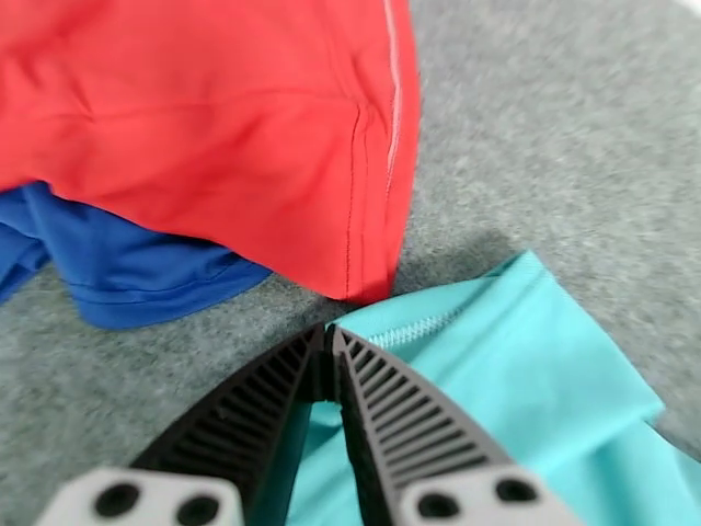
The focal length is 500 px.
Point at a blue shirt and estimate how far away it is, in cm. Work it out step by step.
Pixel: (133, 279)
Edge pixels: (114, 329), (136, 226)
Size in the image = √((136 − 114)² + (329 − 226)²) = 105 px
Real size ≈ 4.0 cm
Distance = focal length × real size / size in the image = 500 × 4.0 / 105 = 19.0 cm
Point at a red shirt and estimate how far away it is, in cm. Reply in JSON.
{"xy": [218, 121], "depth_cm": 19.9}
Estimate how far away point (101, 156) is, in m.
0.188
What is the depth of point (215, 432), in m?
0.091
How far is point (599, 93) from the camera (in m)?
0.274
